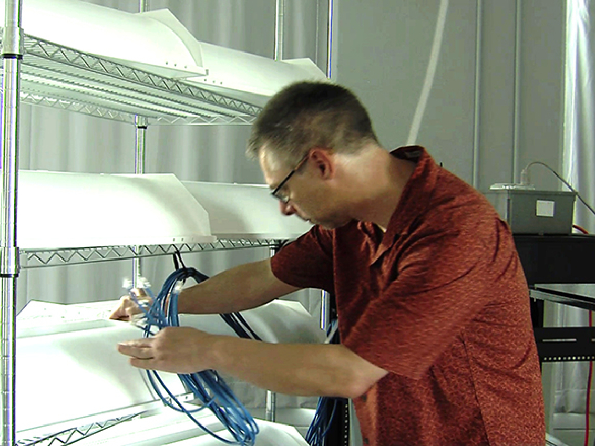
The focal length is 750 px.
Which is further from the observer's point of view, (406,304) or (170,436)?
(170,436)

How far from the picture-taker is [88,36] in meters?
1.29

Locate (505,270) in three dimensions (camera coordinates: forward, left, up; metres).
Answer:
(1.31, -0.36, -0.08)

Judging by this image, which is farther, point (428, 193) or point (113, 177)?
point (113, 177)

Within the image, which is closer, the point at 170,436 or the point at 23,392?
the point at 23,392

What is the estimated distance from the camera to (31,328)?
1567 millimetres

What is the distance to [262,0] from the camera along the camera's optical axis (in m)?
3.50

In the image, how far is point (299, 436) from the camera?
1821mm

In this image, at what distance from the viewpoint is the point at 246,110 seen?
2.02 meters

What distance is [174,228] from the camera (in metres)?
1.54

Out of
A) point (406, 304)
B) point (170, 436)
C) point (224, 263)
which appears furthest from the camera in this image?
point (224, 263)

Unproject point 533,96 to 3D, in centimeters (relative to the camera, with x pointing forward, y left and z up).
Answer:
(374, -117, 63)

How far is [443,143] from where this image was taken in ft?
11.9

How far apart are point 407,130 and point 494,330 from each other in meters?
2.36

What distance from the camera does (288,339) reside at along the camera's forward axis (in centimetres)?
198

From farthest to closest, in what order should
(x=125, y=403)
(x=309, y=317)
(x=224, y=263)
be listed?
(x=224, y=263)
(x=309, y=317)
(x=125, y=403)

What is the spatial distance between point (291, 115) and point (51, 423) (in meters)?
0.69

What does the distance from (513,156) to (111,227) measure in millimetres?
2714

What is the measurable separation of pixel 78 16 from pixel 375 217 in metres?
0.65

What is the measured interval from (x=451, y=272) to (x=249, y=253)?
94.5 inches

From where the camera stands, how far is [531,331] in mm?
1394

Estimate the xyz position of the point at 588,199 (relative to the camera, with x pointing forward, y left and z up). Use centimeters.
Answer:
(387, -149, 12)

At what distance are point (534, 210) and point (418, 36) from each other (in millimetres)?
1590
